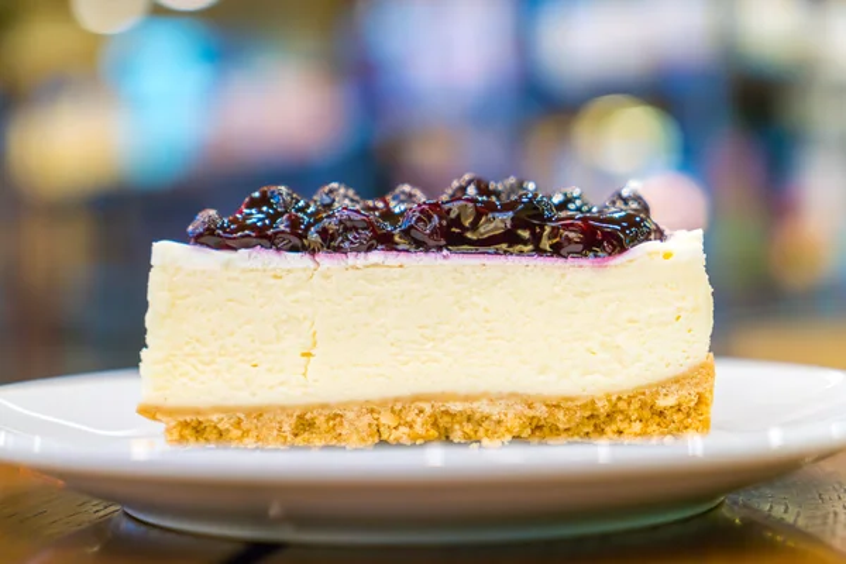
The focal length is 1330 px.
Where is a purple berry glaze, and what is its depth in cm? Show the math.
Pixel: (433, 222)
Endpoints: (192, 222), (653, 222)
Size in the image = 653 − 192 = 461 px
Actual size ≈ 8.9 cm
Depth = focal length × actual size / size in the image = 1330 × 8.9 / 461 = 25.7 cm
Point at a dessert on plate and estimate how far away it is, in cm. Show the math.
Pixel: (426, 319)
Endpoints: (147, 323), (709, 315)
Size in the image = √((709 − 147)² + (323 − 315)²) = 562 px
Actual size ≈ 11.0 cm
Depth = focal length × actual size / size in the image = 1330 × 11.0 / 562 = 26.0 cm
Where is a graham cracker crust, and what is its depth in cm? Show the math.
Pixel: (460, 419)
Endpoints: (138, 411), (709, 406)
Size in the image = √((709 − 138)² + (411 − 406)²) = 571 px
Actual size ≈ 11.2 cm
Depth = focal length × actual size / size in the image = 1330 × 11.2 / 571 = 26.1 cm
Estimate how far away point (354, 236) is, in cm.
25.6
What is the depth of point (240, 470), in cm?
18.5
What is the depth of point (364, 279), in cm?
26.0
